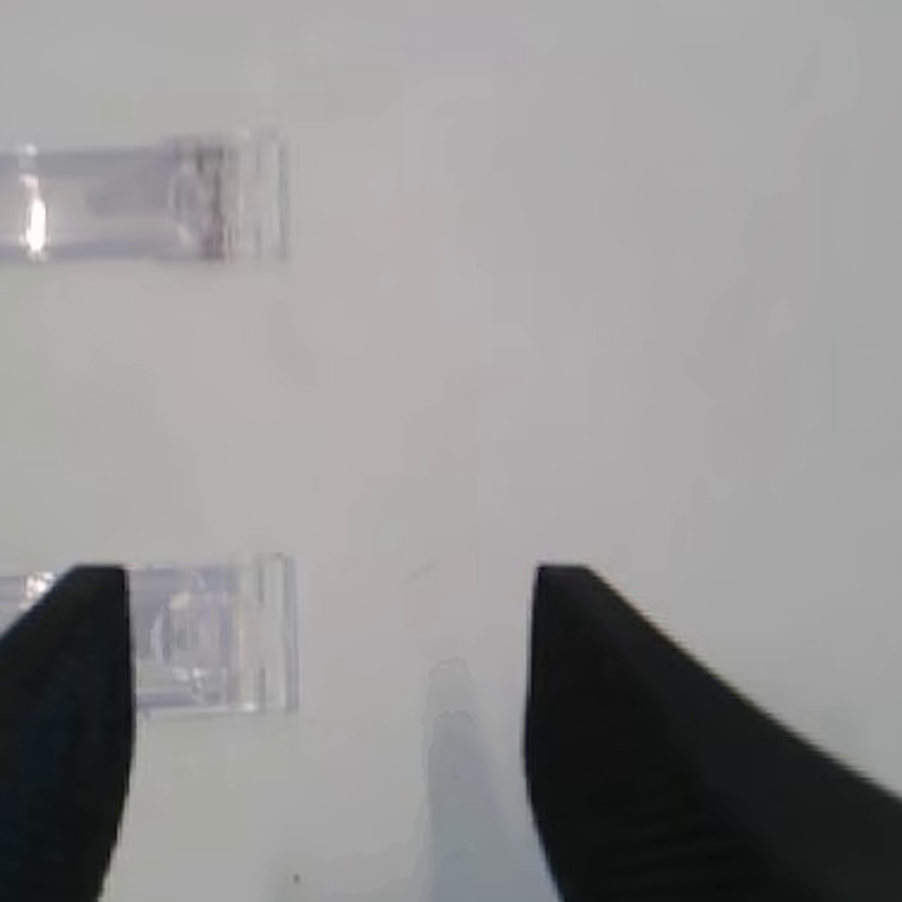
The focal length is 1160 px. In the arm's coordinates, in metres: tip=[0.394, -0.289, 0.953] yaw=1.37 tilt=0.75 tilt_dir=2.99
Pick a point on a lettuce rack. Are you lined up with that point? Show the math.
Lettuce rack: pixel (180, 642)
Spot straight below the gripper: (351, 761)
Error right in the picture ≈ -0.043 m
Error up in the picture ≈ 0.028 m
Picture right, in the arm's axes = (cos(yaw), sin(yaw)) = (cos(1.37), sin(1.37)) = (0.199, 0.980)
Picture up, in the arm's axes = (-sin(yaw), cos(yaw)) = (-0.980, 0.199)
Move = error right × picture right + error up × picture up = -0.043 × (0.199, 0.980) + 0.028 × (-0.980, 0.199) = (-0.036, -0.037) m
New position = tip + move = (0.394, -0.289) + (-0.036, -0.037) = (0.358, -0.326) m
Length of the move = √((-0.036)² + (-0.037)²) = 0.052 m
Lined up (within 0.02 m)? 0.052 ≥ 0.02, so no
